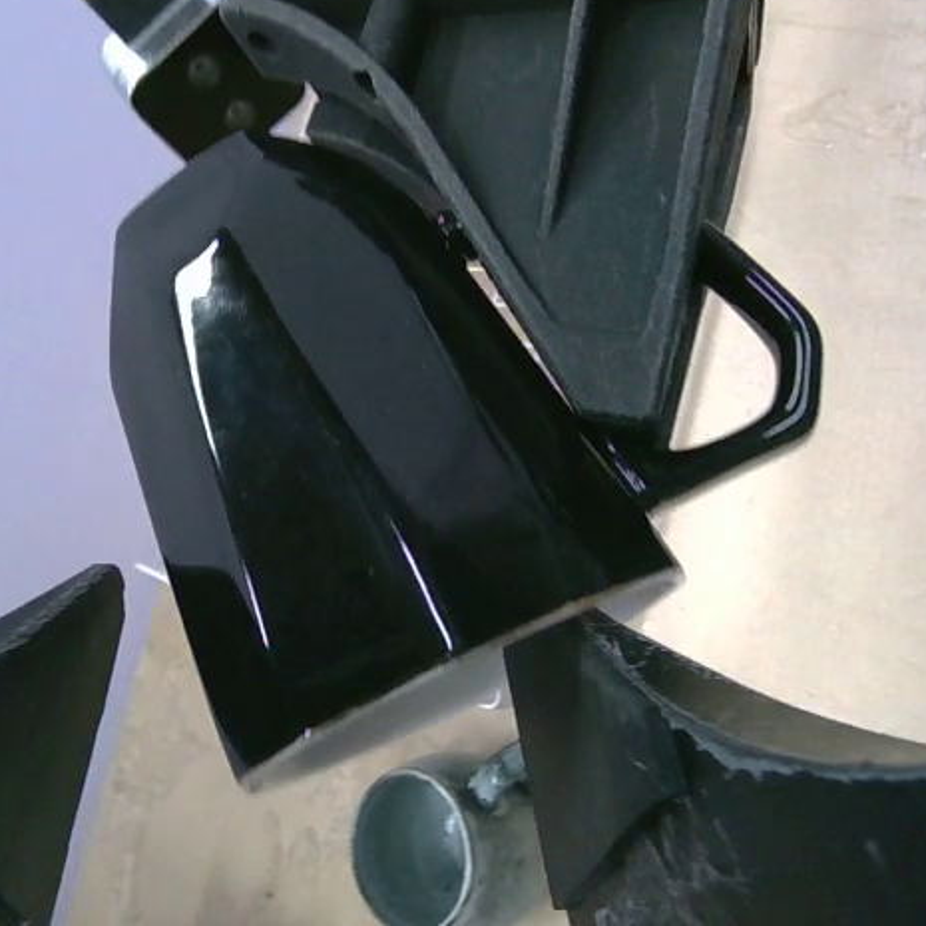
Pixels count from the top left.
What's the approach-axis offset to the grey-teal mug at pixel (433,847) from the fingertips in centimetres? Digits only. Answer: 5.5
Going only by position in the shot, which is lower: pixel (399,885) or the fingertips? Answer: pixel (399,885)
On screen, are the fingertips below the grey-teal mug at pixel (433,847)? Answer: no
